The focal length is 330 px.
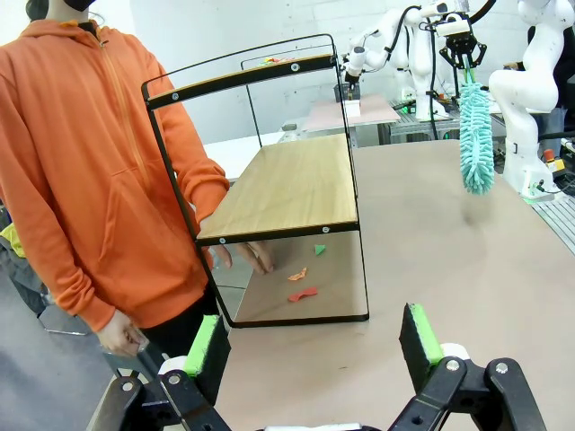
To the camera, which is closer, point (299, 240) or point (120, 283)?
point (120, 283)

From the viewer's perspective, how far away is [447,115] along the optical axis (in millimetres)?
1803

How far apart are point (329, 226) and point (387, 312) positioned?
17.2 centimetres

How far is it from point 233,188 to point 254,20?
10.507ft

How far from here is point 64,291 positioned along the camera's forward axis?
0.435m

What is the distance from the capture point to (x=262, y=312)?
488mm

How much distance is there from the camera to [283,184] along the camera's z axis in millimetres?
497

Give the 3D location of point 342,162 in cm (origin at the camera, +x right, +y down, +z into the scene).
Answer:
(9.2, -9.6, 53.2)

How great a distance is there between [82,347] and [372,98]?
2731mm

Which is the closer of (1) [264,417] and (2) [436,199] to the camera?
(1) [264,417]

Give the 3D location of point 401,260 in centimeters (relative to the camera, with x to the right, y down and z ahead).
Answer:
(19.4, 6.9, 53.1)

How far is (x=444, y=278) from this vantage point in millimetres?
467

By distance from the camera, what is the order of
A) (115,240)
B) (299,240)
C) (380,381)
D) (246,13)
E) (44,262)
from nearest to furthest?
(380,381) → (44,262) → (115,240) → (299,240) → (246,13)

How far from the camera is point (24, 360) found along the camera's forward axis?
1.546 metres

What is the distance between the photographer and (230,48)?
312.8 cm

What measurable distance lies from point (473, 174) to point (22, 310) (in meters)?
3.183

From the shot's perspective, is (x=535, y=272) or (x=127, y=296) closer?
(x=535, y=272)

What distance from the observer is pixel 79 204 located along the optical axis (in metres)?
0.452

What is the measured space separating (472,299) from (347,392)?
23.1 cm

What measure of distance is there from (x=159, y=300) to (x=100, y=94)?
15.75 inches

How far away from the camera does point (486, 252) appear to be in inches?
19.46

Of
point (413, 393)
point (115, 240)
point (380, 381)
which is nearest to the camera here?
point (413, 393)

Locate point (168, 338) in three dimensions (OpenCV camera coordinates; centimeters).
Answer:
(-27.0, 26.8, 67.1)
